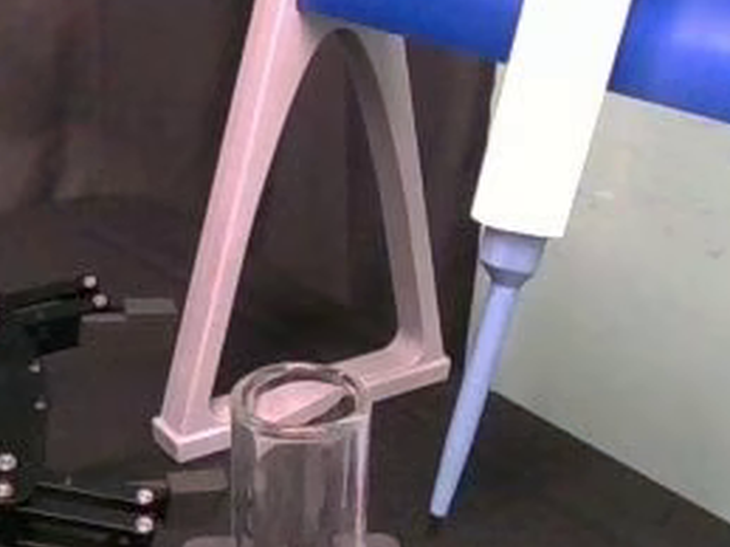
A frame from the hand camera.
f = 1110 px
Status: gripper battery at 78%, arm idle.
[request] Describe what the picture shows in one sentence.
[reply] A pipette with a white body and bluish shaft hangs from a pinkish-grey stand with a blue part on top, near a clear glass vessel and black gripper fingers.
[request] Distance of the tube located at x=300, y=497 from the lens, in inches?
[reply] approx. 5.3 in
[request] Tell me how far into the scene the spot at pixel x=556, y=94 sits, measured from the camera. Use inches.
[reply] approx. 13.2 in
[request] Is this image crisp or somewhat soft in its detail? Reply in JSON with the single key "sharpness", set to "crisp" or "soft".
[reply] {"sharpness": "soft"}
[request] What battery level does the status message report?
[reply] 78%
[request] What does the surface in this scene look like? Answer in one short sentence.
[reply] The surface is dark, nearly black.
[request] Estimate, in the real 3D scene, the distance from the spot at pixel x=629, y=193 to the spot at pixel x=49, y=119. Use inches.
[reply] approx. 17.4 in
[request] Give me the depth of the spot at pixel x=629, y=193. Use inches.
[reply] approx. 34.6 in
